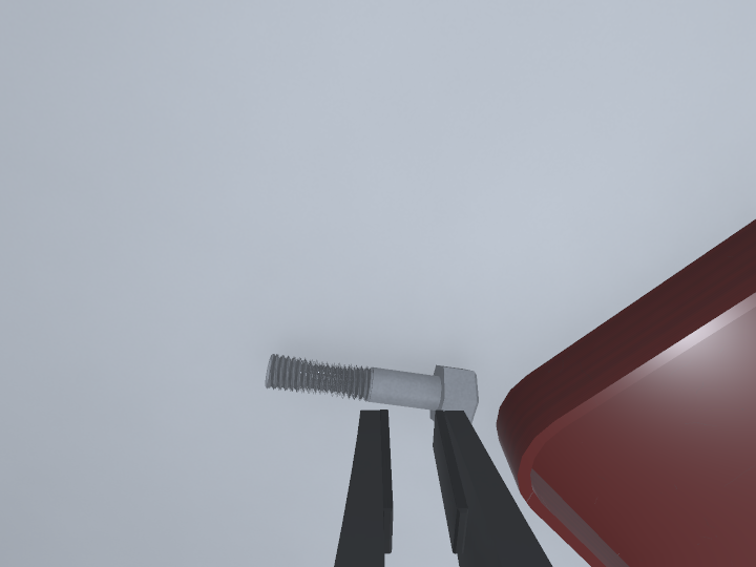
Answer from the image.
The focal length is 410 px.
> Distance from the jaw tips to the bolt near (380,384) along the approach axis? Use millimeters. Just the number.
11
> What's the forward offset of pixel (20,12) from the fingertips along the tool axis? Use millimeters. Just the number.
18
> Please estimate how far pixel (683,185) lies ahead of the gripper tips along its pointing axis. Use millimeters. Just the number.
22
> Say how far the tool tip is from pixel (256,320). Use millimeters. Just the number.
52
> For the bolt near (380,384), what's the left/right correction for the gripper? Use millimeters. Just the number. Count right as positive.
-8
> I'm aiming for pixel (683,185): left or right from here?
right
